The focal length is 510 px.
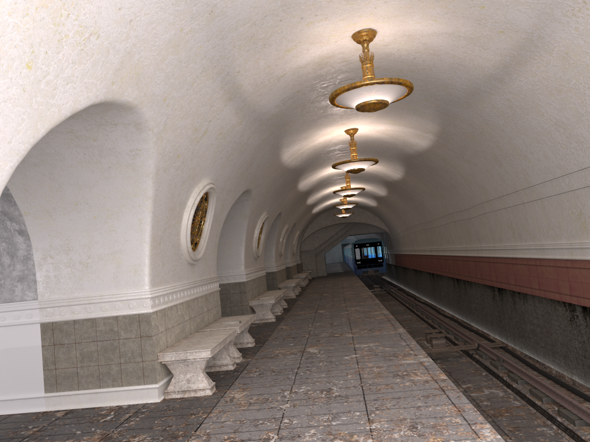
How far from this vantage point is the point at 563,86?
5.85 m

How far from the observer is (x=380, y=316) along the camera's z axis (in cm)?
1061

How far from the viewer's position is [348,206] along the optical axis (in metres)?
20.3

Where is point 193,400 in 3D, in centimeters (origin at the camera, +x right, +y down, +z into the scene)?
(-109, 193, 550)

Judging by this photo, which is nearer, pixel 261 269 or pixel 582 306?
pixel 582 306

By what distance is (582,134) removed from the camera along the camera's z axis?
6223 millimetres

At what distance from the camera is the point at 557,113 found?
6.37m

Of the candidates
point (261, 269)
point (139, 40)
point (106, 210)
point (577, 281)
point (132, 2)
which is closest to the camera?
point (132, 2)

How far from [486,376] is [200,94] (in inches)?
292

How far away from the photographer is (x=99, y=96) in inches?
151

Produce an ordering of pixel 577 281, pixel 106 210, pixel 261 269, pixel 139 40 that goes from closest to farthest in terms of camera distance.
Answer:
pixel 139 40 → pixel 106 210 → pixel 577 281 → pixel 261 269

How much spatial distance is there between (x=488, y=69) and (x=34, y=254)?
5.96m

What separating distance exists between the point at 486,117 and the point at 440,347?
5.63 m

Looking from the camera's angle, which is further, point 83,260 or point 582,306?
point 582,306

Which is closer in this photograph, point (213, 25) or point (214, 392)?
point (213, 25)

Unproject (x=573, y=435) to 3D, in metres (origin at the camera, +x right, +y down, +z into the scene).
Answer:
(3.41, 2.63, 6.25)

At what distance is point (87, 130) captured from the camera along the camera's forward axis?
15.7 feet

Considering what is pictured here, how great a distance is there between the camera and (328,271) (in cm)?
3807

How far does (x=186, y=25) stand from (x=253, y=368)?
445 centimetres

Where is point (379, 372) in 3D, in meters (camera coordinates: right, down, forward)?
(0.97, 1.75, 5.90)

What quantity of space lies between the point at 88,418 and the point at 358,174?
13.5 metres

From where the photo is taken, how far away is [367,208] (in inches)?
1115

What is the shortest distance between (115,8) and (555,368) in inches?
350
